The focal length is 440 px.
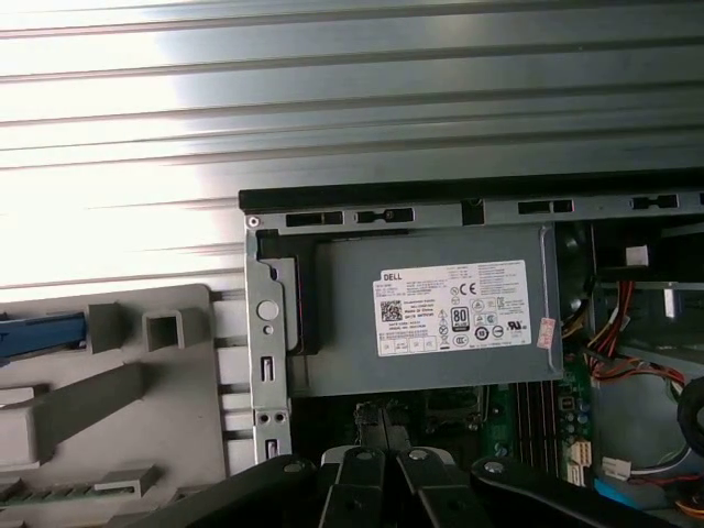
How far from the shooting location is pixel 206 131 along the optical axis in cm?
37.2

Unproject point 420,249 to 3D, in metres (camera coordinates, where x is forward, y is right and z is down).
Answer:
(0.216, 0.034, -0.010)

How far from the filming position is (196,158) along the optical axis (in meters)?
0.371

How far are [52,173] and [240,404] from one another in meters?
0.255

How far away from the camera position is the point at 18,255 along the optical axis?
14.44 inches

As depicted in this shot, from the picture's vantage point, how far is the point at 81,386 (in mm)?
280

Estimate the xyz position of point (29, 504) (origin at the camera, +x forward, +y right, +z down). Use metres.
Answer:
(0.332, -0.248, 0.181)

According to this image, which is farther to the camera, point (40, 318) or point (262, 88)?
point (262, 88)

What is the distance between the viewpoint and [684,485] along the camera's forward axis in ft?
1.173

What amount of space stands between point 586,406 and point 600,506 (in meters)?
0.304

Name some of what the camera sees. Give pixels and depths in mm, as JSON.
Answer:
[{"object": "fixture", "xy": [155, 385], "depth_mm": 361}]

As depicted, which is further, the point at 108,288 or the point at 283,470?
the point at 108,288

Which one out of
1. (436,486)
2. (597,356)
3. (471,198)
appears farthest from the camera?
(597,356)

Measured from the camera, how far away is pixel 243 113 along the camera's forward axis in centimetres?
37.3

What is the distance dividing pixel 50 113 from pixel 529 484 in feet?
1.456

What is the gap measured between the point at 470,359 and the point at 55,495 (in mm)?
346

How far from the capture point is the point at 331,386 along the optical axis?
0.701 ft

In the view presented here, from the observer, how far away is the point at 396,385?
0.705 ft
